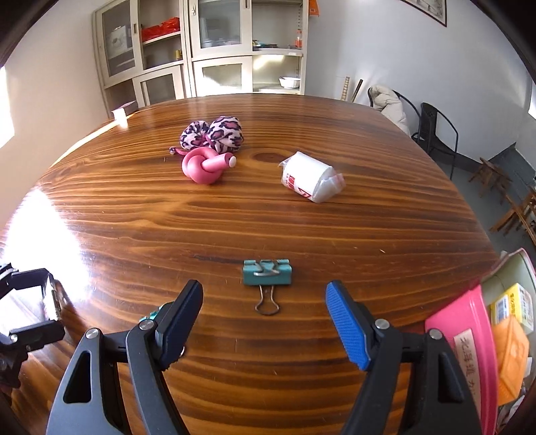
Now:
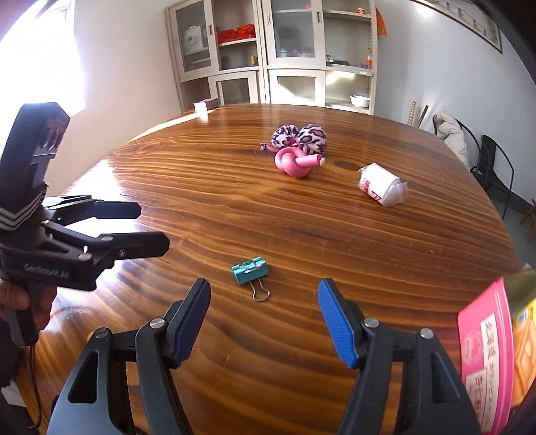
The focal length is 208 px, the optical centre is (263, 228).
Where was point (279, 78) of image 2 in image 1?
[204, 69]
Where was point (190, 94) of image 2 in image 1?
[116, 98]
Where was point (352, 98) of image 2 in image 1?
[282, 80]
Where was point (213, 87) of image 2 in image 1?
[138, 88]
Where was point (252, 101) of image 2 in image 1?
[177, 97]
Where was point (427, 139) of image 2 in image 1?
[364, 113]
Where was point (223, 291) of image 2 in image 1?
hidden
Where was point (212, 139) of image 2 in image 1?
[125, 151]
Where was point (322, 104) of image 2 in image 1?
[250, 90]
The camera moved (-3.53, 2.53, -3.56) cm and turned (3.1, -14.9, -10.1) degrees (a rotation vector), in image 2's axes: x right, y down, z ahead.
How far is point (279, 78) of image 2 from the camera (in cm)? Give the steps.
Same point in image 1: (204, 69)
Lens distortion: too large to triangulate
Estimated depth ≈ 124.9 cm
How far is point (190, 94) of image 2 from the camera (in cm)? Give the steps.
Same point in image 1: (116, 98)
Lens distortion: too large to triangulate
Estimated depth ≈ 159.3 cm
